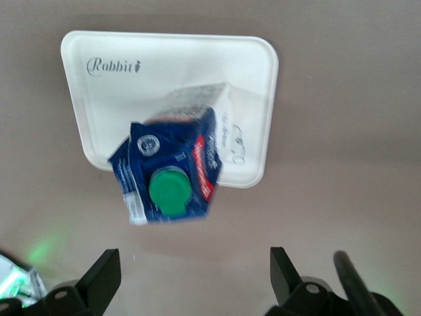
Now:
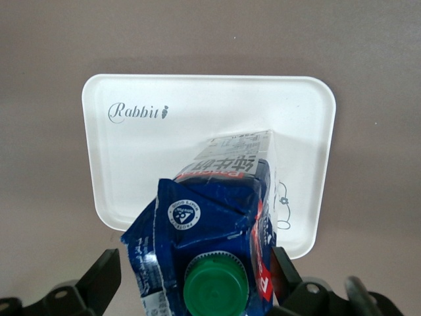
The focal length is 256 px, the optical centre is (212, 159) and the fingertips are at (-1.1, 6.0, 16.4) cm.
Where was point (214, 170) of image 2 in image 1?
[172, 115]
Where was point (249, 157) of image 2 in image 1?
[200, 105]
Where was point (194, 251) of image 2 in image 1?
[155, 167]
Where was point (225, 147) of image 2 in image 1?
[187, 97]
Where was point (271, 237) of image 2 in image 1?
[217, 165]
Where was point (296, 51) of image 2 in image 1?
[246, 13]
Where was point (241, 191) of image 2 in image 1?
[185, 129]
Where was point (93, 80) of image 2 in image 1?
[69, 36]
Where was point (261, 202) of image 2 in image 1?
[202, 136]
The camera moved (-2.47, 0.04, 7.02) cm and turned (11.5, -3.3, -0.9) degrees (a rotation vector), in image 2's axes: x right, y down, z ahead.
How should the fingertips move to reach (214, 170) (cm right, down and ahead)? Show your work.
In image 1: (172, 115)
Lens distortion: small
Without the rotation = (172, 115) rotated by (-11.5, 3.3, 0.9) degrees = (188, 166)
Shift in x = 188 - 214 = -26 px
Pixels from centre = 188 - 212 = -24 px
Depth = (focal length * move right - pixels from centre * move ahead) / shift = (256 * (-2.47) - (-24) * 7.02) / (-26) = (-632.32 - (-168.48)) / (-26) = -463.84 / (-26) = 17.8 cm
Right of the camera = (x - centre x) * depth / focal length = (214 - 212) * 17.8 / 256 = 0.1 cm
Down from the camera = (y - centre y) * depth / focal length = (170 - 159) * 17.8 / 256 = 0.8 cm
Offset = (right, down, depth) - fingertips = (0.1, 0.8, 17.8) - (-1.1, 6.0, 16.4) = (1.2, -5.2, 1.4) cm
Is that point where the fingertips would close? no
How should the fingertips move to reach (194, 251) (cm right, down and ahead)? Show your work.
In image 1: (155, 167)
Lens distortion: small
Without the rotation = (155, 167) rotated by (-11.5, 3.3, 0.9) degrees = (169, 218)
Shift in y = 218 - 251 = -33 px
Pixels from centre = 218 - 159 = 59 px
Depth = (focal length * move down - pixels from centre * move ahead) / shift = (256 * 0.04 - 59 * 7.02) / (-33) = (10.24 - 414.18) / (-33) = -403.94 / (-33) = 12.2 cm
Right of the camera = (x - centre x) * depth / focal length = (194 - 212) * 12.2 / 256 = -0.9 cm
Down from the camera = (y - centre y) * depth / focal length = (251 - 159) * 12.2 / 256 = 4.4 cm
Offset = (right, down, depth) - fingertips = (-0.9, 4.4, 12.2) - (-1.1, 6.0, 16.4) = (0.2, -1.6, -4.2) cm
Is that point where the fingertips would close? no
